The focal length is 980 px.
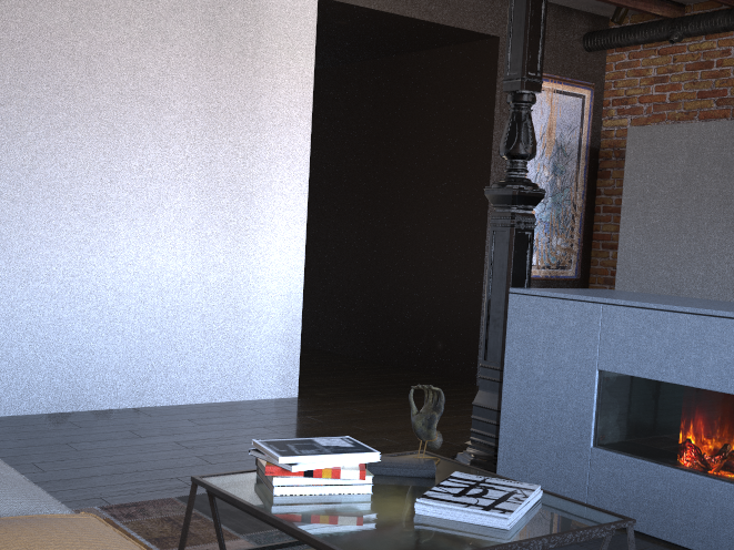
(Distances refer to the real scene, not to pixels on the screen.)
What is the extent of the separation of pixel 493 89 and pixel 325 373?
2.32 m

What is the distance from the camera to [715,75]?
6.78 m

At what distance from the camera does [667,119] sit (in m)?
7.08

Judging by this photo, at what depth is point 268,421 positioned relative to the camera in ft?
17.1

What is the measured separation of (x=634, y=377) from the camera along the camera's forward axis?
3.60 m

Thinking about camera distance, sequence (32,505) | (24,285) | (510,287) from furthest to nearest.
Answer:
1. (24,285)
2. (510,287)
3. (32,505)

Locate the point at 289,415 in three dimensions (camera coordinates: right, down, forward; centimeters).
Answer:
(-43, 78, 544)

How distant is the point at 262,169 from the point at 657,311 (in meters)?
2.91

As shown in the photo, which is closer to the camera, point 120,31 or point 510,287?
point 510,287

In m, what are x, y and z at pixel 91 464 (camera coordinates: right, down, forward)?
(-1.16, 0.80, 4.10)

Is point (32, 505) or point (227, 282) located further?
point (227, 282)

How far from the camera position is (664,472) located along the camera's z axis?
3461mm

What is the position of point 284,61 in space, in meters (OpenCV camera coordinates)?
(-0.48, -1.25, 5.83)

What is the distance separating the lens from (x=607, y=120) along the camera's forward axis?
7.50 meters

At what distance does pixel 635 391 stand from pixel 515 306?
66 cm

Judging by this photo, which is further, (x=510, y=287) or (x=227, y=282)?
(x=227, y=282)

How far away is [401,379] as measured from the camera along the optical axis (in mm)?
7018

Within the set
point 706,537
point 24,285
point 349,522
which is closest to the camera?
point 349,522

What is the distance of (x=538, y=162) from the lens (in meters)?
7.09

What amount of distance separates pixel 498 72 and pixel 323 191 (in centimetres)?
219

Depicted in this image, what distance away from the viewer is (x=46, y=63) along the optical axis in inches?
196

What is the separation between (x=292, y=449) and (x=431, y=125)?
5.30m

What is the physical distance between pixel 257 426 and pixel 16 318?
135 centimetres
